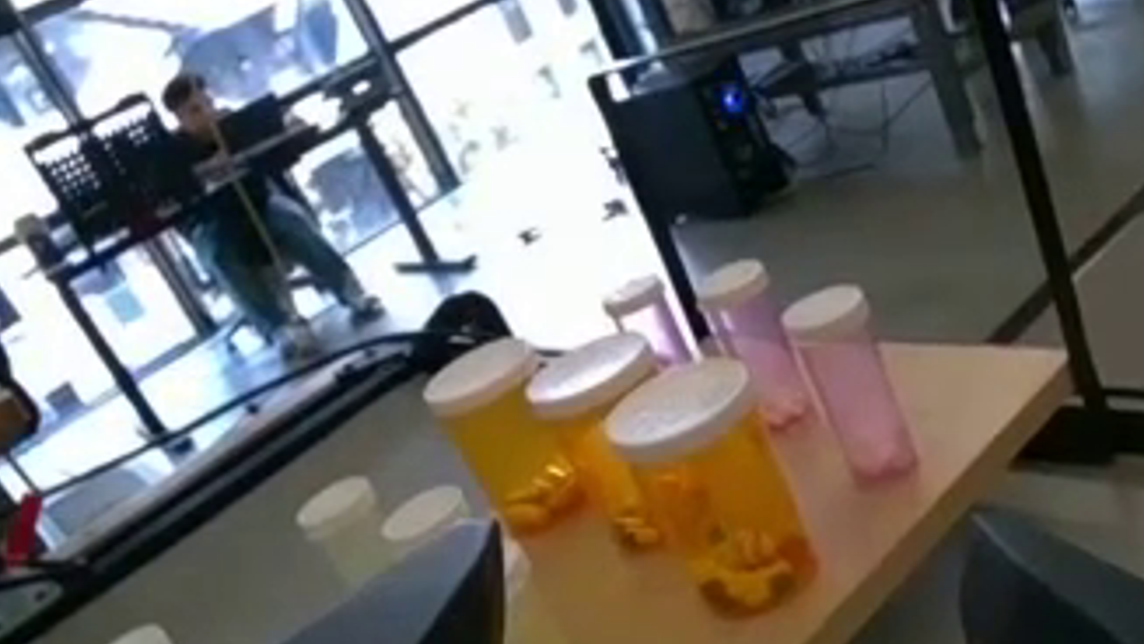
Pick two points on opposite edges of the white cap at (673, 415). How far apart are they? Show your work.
Real size ≈ 4.2 cm
Opposite edges: (613, 445), (748, 378)
Apparent size = √((748 - 613)² + (445 - 378)²) = 151 px
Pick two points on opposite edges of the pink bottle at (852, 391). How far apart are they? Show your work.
Real size ≈ 6.4 cm
Opposite edges: (819, 291), (882, 480)
Apparent size = √((882 - 819)² + (480 - 291)²) = 199 px
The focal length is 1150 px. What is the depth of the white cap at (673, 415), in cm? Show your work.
Depth = focal length · real size / apparent size = 1150 · 4.2 / 151 = 32.0 cm
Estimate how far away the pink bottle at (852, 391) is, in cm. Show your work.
Depth = focal length · real size / apparent size = 1150 · 6.4 / 199 = 37.0 cm
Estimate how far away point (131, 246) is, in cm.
332.1
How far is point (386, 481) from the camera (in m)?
0.665
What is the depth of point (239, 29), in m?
3.578
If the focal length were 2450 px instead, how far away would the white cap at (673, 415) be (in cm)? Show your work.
Depth = focal length · real size / apparent size = 2450 · 4.2 / 151 = 68.1 cm
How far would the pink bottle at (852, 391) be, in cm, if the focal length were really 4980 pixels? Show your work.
Depth = focal length · real size / apparent size = 4980 · 6.4 / 199 = 160.2 cm
